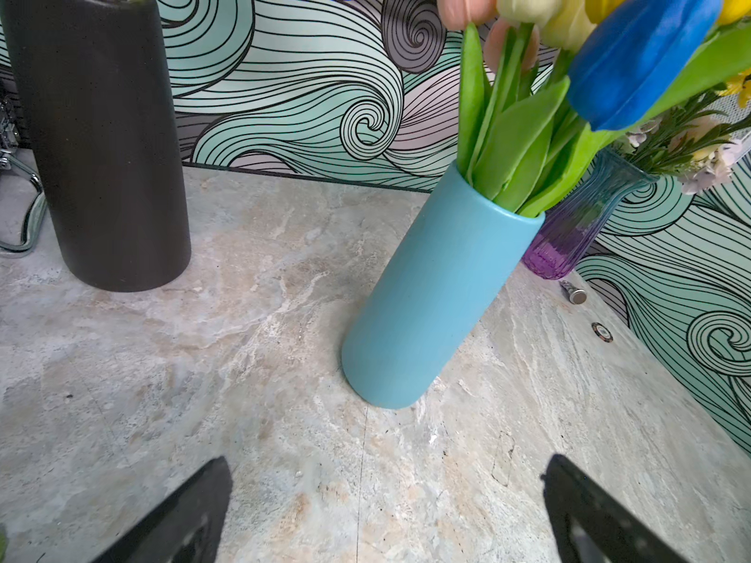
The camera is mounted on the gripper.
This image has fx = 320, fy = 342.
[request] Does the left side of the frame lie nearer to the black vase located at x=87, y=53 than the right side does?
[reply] yes
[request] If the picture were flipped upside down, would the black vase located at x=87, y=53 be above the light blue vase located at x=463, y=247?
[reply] no
